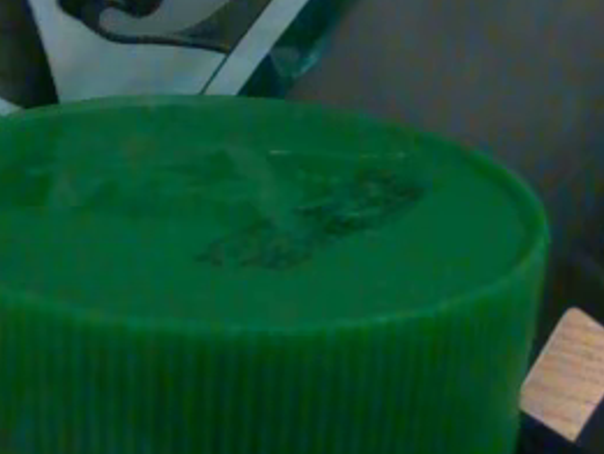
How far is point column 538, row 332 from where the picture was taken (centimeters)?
About 12.3 centimeters

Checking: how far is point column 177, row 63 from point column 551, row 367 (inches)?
About 2.8 inches

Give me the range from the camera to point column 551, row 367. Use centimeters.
About 12.0 centimeters

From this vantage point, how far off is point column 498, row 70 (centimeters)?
About 11.5 centimeters

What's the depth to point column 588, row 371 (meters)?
About 0.114 meters

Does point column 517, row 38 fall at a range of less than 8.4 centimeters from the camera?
Nope

